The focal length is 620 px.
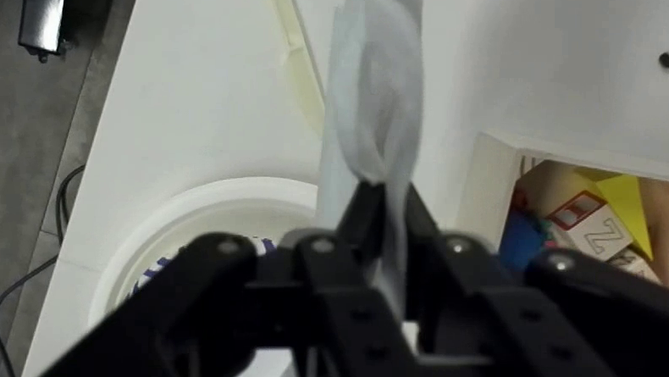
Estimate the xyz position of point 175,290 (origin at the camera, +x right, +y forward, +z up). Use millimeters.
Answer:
(-28, 109, -18)

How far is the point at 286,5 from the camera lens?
373mm

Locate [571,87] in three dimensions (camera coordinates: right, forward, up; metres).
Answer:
(0.147, 0.407, 0.064)

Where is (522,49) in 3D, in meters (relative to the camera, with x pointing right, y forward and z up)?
(0.115, 0.397, 0.086)

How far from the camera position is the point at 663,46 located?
16.00 inches

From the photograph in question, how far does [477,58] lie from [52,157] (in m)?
1.033

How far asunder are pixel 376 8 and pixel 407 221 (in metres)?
0.053

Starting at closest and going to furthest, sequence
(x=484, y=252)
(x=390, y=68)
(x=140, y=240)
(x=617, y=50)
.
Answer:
(x=484, y=252)
(x=390, y=68)
(x=140, y=240)
(x=617, y=50)

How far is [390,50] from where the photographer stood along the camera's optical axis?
0.528ft

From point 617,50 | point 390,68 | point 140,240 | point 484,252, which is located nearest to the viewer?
point 484,252

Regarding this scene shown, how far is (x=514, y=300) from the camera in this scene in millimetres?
107

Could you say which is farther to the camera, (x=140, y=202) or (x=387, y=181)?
(x=140, y=202)

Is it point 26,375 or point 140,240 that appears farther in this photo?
point 26,375

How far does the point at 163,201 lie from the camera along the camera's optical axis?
0.395 meters

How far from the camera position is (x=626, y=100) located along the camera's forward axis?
0.413 meters

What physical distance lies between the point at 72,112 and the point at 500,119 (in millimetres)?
996

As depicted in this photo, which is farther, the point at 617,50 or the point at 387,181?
the point at 617,50

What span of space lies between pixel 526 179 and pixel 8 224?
1134mm

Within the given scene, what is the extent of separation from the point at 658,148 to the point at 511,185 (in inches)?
5.19

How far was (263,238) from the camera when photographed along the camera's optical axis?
1.271ft

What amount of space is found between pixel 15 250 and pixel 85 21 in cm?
49.7

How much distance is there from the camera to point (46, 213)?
4.013 feet

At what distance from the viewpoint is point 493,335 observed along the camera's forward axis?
0.330 feet
